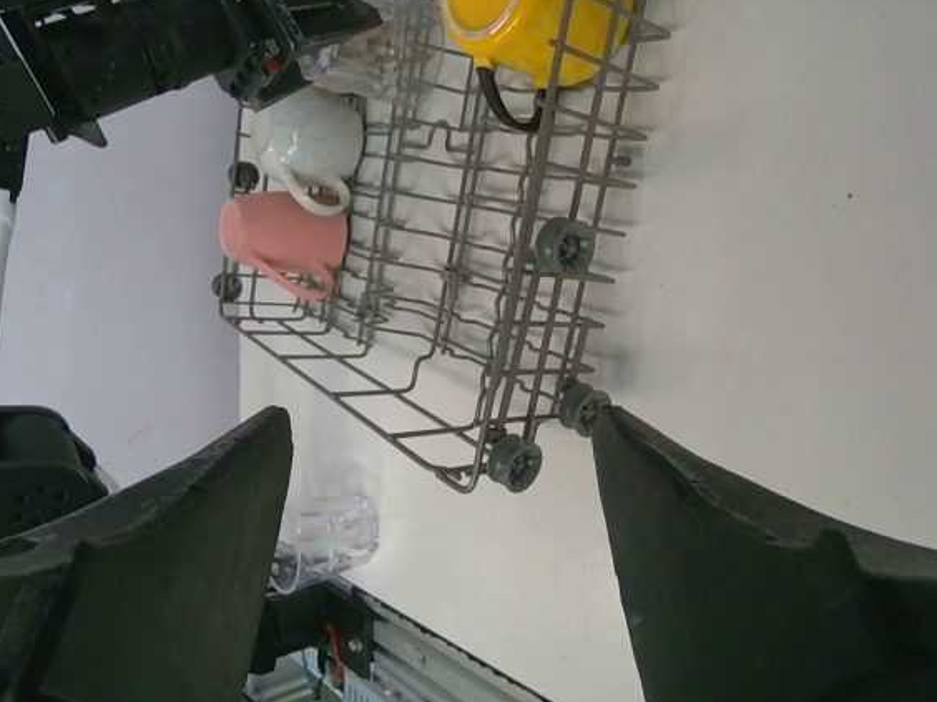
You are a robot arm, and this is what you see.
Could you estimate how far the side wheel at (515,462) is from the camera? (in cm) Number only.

35.8

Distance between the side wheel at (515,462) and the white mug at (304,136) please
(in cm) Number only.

37.3

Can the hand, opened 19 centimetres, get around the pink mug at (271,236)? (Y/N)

Y.

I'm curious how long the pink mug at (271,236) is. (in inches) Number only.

4.8

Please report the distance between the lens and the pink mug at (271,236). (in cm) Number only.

60.7

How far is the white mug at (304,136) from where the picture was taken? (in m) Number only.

0.581

